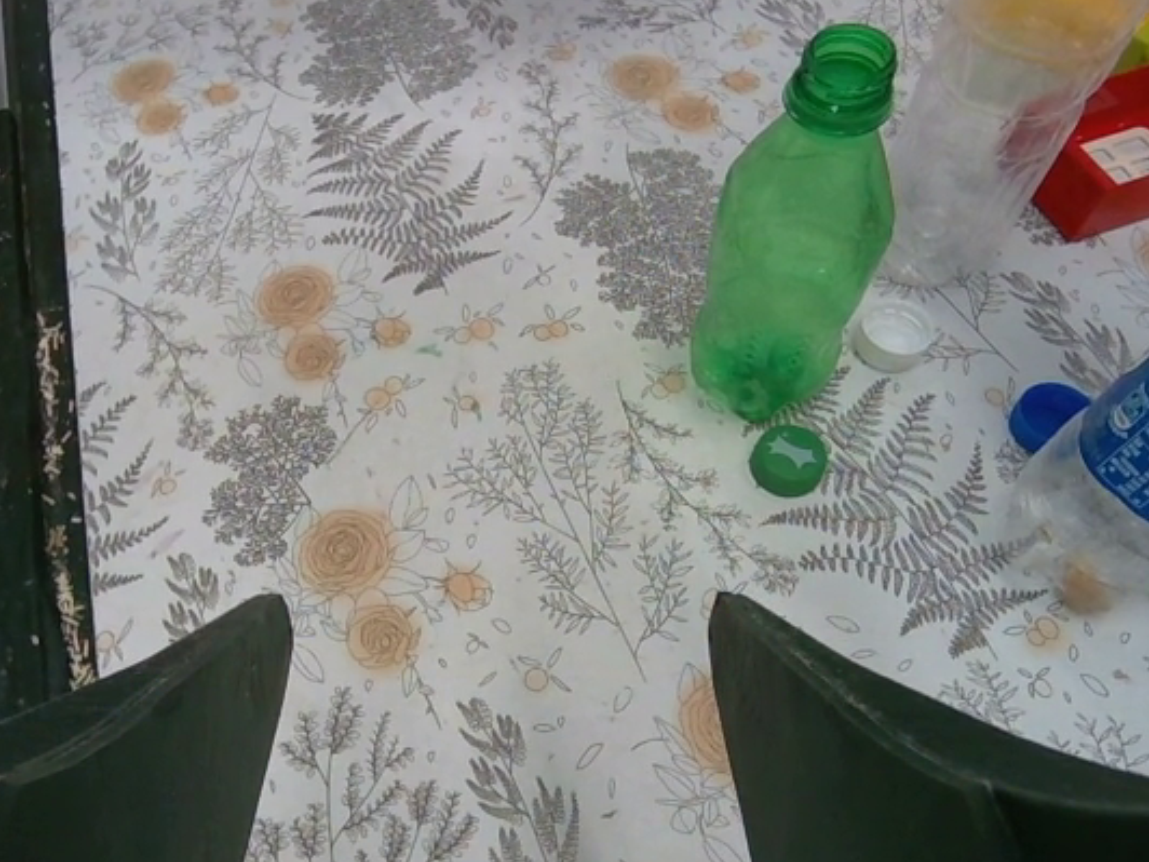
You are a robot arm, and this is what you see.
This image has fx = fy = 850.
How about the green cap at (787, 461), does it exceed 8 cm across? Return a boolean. False
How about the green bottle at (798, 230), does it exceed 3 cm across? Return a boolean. True
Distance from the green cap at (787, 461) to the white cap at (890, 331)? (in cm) Around 8.7 cm.
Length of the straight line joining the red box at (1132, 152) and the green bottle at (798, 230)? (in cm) Around 28.3 cm.
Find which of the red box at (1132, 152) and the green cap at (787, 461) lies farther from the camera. The red box.
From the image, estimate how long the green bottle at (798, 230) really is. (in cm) Around 14.9 cm.
